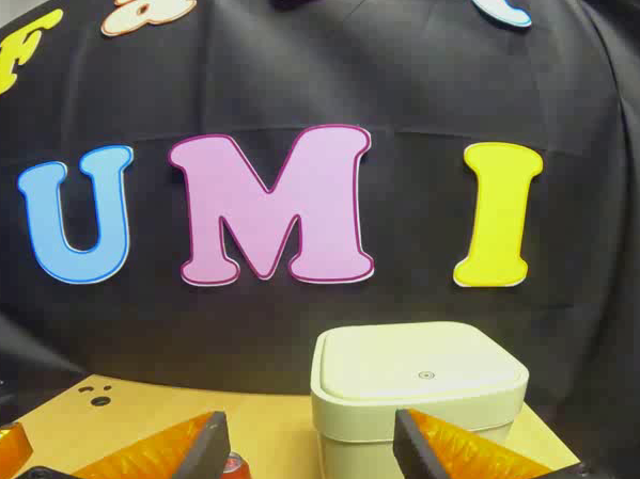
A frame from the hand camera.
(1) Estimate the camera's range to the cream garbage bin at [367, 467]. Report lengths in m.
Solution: 0.231
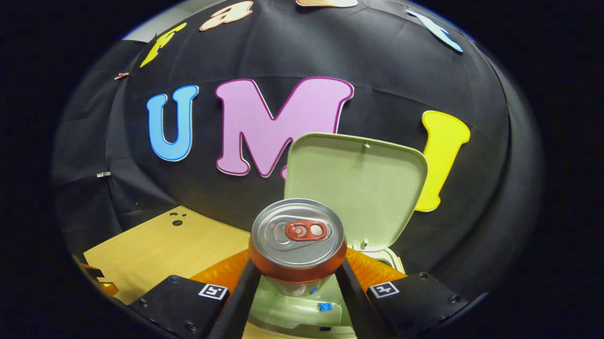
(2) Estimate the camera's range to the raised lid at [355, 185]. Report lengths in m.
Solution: 0.205
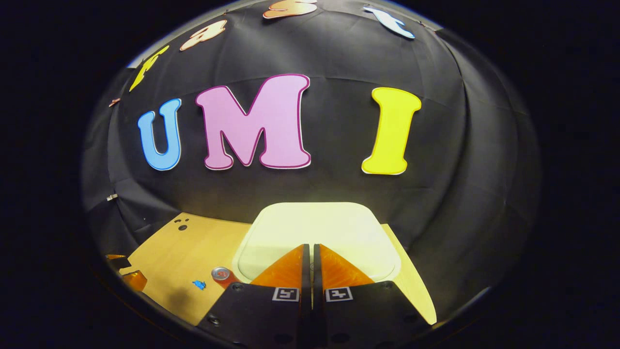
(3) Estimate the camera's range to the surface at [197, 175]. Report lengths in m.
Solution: 0.471
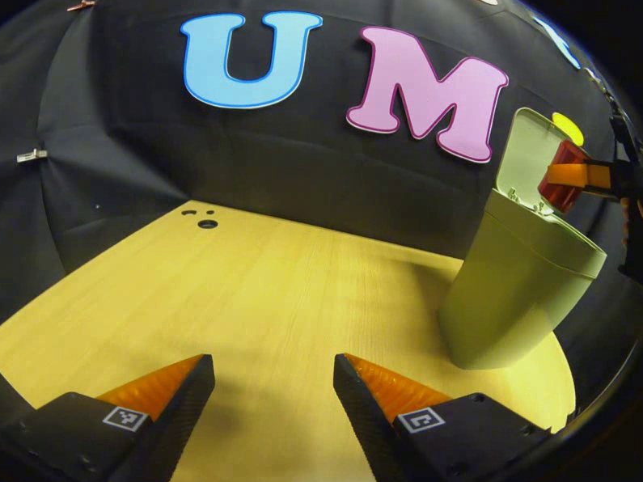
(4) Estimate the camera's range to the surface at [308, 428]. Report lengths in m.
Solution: 0.232
